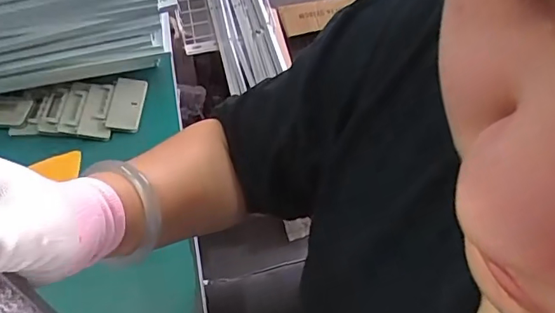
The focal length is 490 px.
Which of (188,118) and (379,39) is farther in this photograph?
(188,118)

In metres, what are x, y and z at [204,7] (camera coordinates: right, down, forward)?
(-0.157, -0.321, 1.065)

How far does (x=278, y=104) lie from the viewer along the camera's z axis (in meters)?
0.381

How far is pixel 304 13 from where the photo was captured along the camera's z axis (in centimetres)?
128.0

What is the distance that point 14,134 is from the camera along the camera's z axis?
65.8cm

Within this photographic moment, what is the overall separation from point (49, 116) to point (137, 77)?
12.7 cm

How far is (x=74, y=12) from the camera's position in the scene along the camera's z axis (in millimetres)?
581

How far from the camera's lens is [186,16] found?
1.053 m

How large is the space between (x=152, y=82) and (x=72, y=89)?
108 mm

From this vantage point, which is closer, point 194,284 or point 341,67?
point 341,67

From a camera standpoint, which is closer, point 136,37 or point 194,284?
point 194,284

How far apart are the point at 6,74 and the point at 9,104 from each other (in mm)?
74

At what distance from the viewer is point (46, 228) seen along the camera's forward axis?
0.805 ft

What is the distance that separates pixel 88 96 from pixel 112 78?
0.041 m

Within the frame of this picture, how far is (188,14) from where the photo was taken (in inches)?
41.48

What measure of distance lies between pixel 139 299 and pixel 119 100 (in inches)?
11.14

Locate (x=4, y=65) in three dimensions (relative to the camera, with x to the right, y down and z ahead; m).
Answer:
(-0.336, -0.112, 0.606)

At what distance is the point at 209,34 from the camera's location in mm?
1026

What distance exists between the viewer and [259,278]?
0.723 meters

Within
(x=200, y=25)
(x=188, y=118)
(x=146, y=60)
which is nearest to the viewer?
(x=146, y=60)

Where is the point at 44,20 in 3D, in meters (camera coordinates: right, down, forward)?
(-0.274, -0.160, 0.578)

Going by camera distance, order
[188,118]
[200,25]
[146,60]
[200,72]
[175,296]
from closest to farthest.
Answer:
[175,296]
[146,60]
[200,25]
[188,118]
[200,72]
